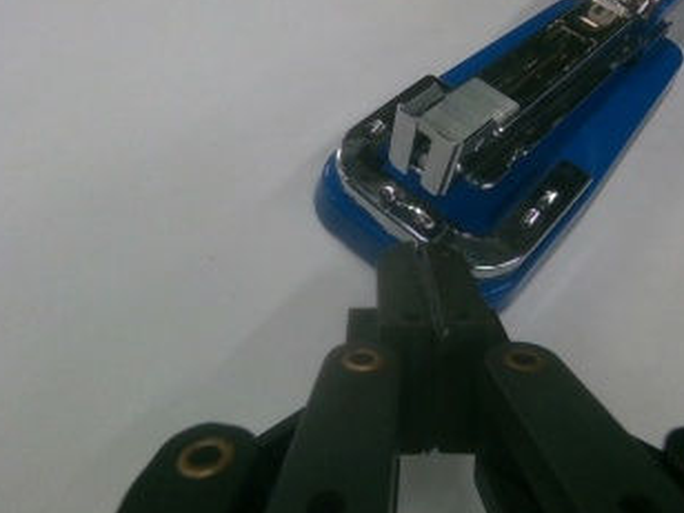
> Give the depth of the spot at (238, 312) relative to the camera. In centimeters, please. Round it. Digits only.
11
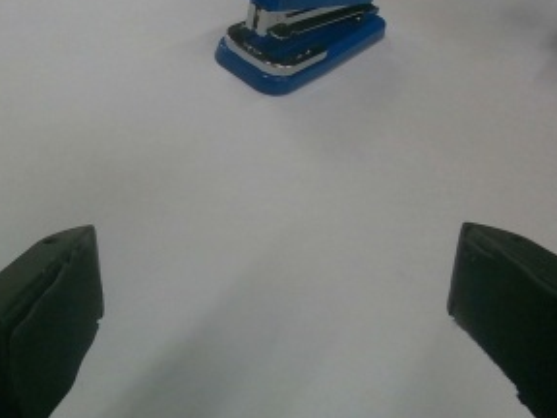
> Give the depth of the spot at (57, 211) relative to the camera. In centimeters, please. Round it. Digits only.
17
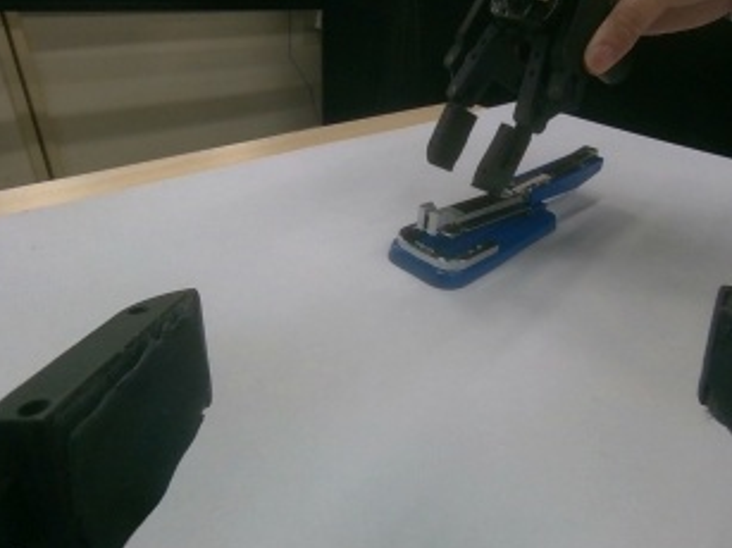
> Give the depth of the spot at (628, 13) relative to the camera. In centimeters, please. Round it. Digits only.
26
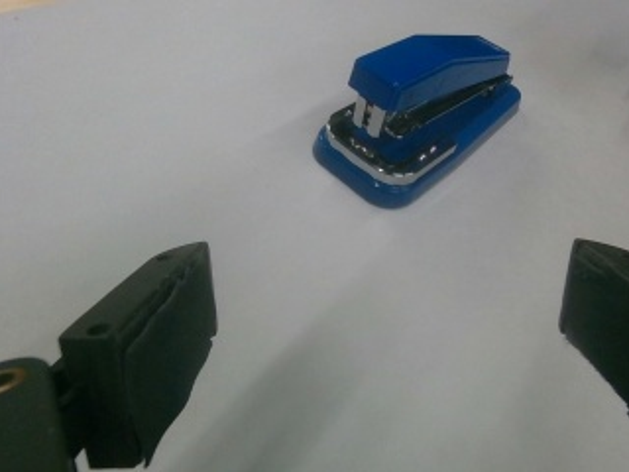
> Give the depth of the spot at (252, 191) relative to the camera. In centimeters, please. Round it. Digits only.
19
